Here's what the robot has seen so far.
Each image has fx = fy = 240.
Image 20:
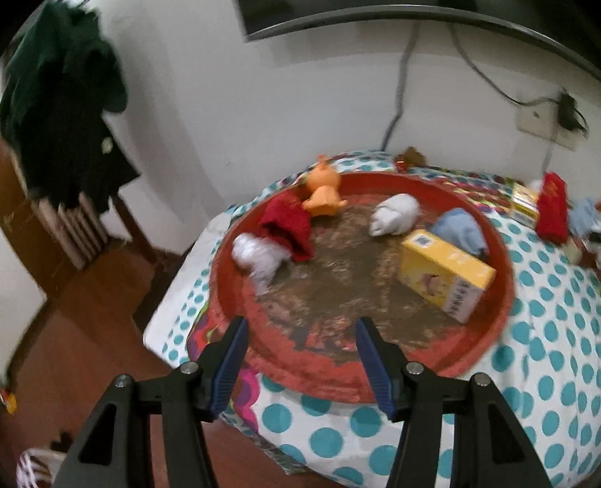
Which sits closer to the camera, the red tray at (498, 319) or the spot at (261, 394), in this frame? the red tray at (498, 319)
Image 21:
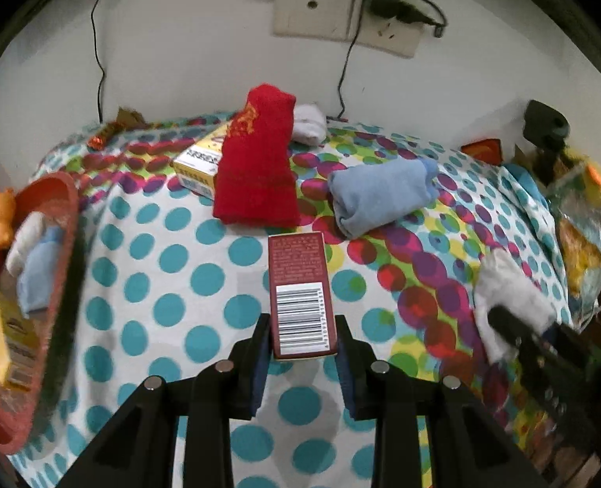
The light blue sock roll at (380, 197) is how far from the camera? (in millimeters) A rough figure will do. 163 mm
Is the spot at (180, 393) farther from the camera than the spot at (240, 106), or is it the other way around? the spot at (240, 106)
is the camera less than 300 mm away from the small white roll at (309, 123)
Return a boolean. true
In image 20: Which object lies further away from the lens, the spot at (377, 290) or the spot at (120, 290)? the spot at (120, 290)
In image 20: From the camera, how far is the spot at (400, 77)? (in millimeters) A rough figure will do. 351 mm
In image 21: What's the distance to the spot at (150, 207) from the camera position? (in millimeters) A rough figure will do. 187 mm
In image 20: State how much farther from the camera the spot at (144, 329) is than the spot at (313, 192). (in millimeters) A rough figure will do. 97 mm
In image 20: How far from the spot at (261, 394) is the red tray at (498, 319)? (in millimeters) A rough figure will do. 201 mm
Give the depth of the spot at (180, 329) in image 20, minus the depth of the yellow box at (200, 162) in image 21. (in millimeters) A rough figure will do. 236 mm
